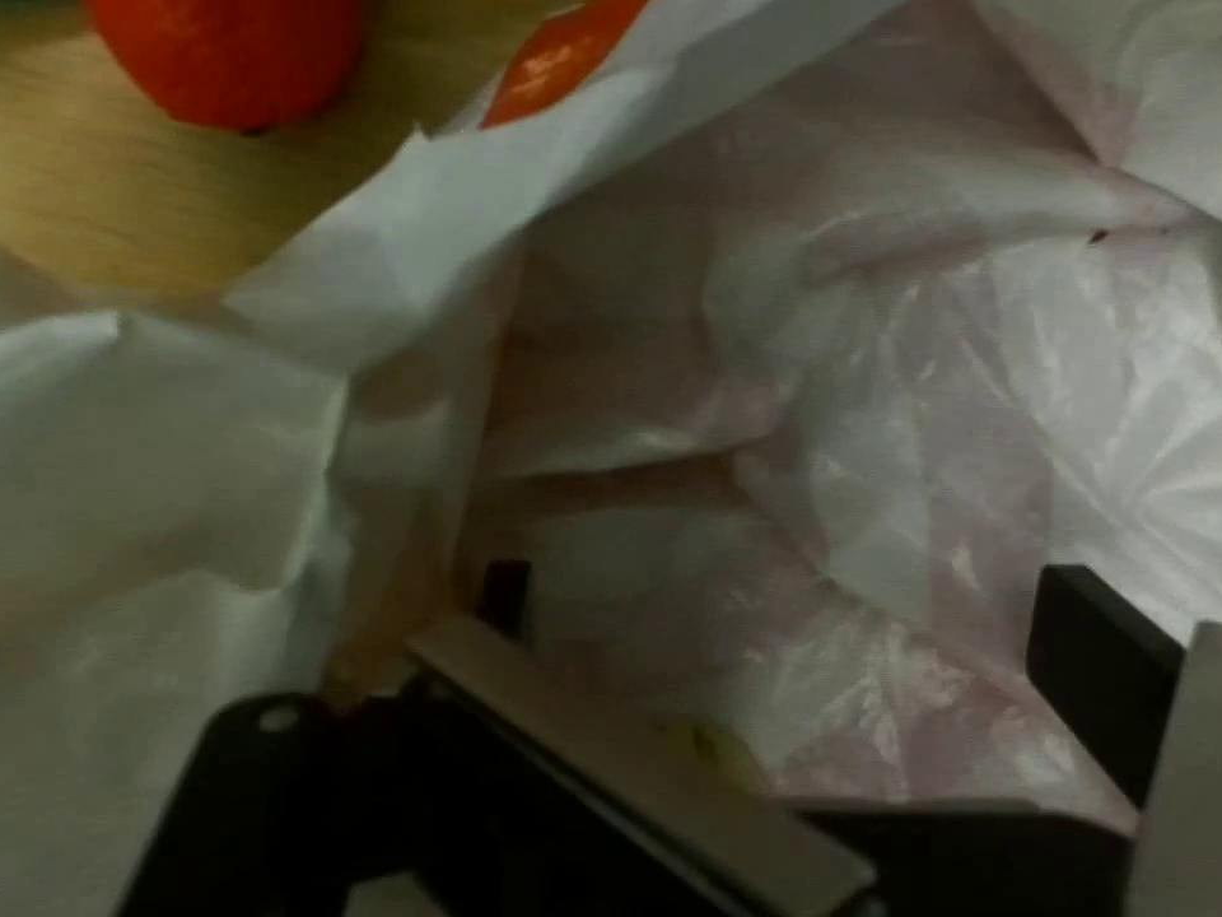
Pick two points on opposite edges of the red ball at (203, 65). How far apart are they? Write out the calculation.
Real size ≈ 3.9 cm
Opposite edges: (122, 65), (354, 65)
Apparent size = 354 - 122 = 232 px
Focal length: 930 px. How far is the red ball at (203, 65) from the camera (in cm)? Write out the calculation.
Depth = focal length × real size / apparent size = 930 × 3.9 / 232 = 15.6 cm
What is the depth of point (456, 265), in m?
0.126
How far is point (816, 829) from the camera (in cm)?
7.7
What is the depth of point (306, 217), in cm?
18.6
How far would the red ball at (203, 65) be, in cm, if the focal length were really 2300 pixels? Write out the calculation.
Depth = focal length × real size / apparent size = 2300 × 3.9 / 232 = 38.7 cm
